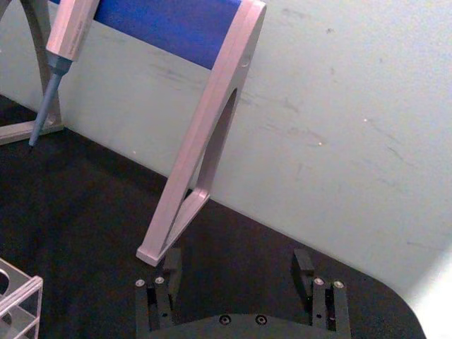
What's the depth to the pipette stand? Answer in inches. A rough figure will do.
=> 14 inches.
